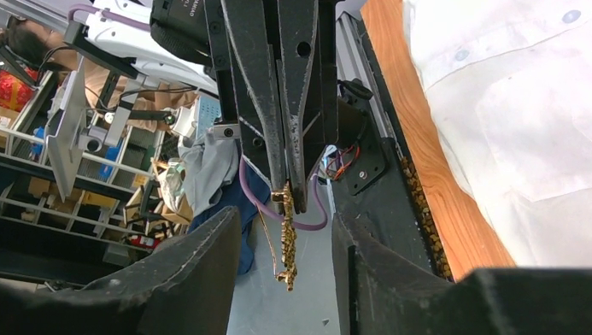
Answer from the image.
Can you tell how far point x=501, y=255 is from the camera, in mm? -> 310 millimeters
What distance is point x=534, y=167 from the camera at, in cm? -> 26.2 centimeters
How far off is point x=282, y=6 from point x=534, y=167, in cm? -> 21.2 centimeters
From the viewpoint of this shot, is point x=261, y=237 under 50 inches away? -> yes
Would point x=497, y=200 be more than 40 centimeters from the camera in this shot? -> no
